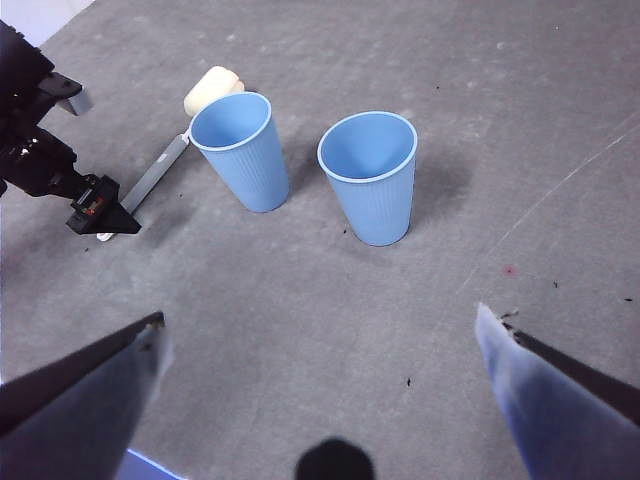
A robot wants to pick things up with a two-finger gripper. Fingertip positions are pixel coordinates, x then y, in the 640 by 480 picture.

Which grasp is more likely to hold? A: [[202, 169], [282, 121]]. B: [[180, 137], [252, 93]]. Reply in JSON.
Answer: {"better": "A", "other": "misses"}

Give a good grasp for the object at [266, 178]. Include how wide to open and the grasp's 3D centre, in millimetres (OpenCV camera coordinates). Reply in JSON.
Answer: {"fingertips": [[198, 161], [283, 122]], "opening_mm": 90, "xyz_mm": [-84, -94, 438]}

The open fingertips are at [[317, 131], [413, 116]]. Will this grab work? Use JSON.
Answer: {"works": false, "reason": "misses"}

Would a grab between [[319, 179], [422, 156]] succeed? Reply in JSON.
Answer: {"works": true}

